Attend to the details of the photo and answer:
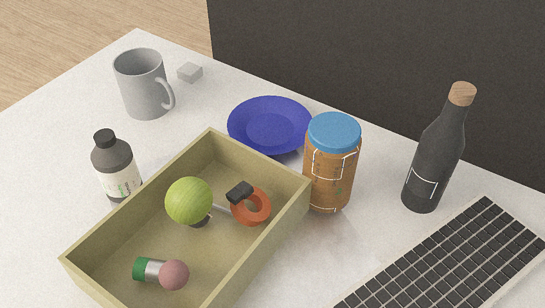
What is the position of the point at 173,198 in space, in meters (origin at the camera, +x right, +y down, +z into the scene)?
(-0.135, 0.061, 0.596)

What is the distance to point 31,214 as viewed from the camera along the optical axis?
70.0 centimetres

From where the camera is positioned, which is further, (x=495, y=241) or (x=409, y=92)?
(x=409, y=92)

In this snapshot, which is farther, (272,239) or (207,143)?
(207,143)

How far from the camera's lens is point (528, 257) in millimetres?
631

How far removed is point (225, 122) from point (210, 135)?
118 mm

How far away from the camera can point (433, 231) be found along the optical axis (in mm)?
664

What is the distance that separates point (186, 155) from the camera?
69.9cm

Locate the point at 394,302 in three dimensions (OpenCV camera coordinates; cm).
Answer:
(16.3, 19.8, 58.5)

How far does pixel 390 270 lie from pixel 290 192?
190mm

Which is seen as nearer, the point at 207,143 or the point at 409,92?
the point at 207,143

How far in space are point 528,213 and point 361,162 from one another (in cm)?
27.6

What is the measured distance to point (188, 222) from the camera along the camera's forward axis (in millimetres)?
608

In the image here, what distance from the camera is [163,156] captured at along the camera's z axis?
2.577 ft

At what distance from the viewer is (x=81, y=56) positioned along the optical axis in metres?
2.202

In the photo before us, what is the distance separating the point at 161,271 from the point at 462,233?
1.439ft

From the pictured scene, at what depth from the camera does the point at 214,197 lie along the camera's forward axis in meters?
0.721
